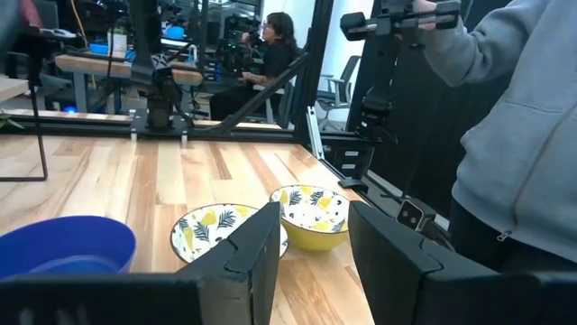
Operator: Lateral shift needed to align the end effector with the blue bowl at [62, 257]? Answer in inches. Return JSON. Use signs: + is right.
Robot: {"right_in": -9.7}
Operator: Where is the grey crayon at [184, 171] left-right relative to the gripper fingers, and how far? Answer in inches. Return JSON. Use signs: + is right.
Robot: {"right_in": null}
